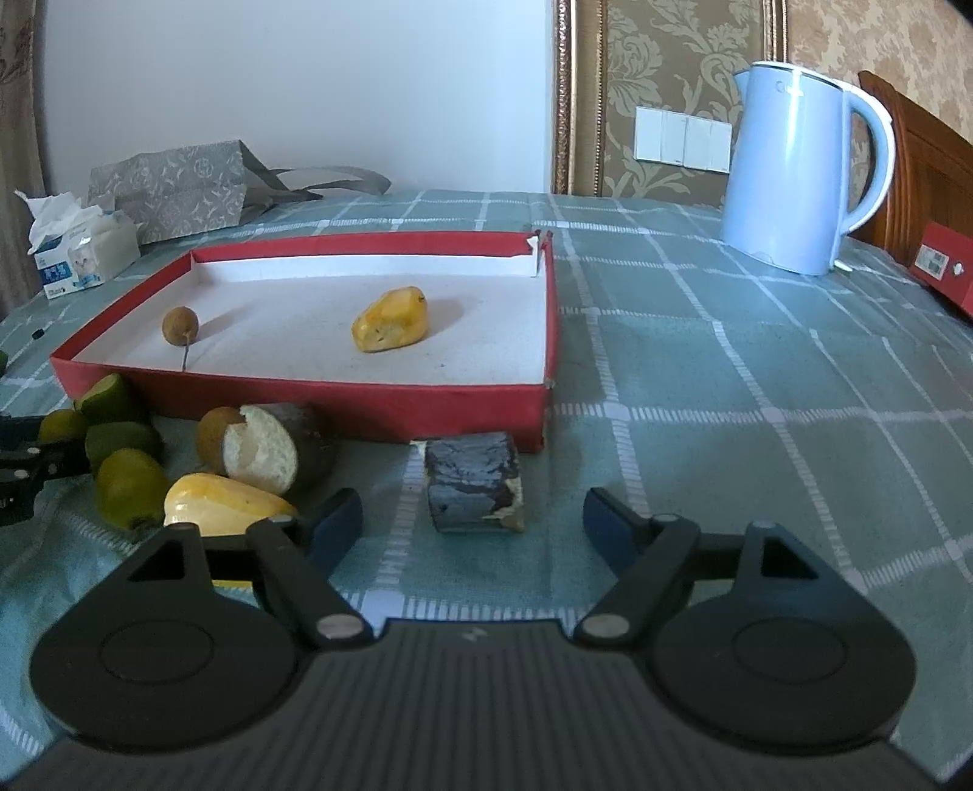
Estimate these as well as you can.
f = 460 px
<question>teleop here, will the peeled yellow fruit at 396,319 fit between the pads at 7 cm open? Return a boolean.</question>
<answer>True</answer>
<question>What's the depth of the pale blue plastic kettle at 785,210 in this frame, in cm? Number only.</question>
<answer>36.9</answer>
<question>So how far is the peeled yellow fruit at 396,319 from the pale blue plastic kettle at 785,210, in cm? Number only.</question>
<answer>42.0</answer>
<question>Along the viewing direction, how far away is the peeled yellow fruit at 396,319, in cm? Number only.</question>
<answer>24.4</answer>
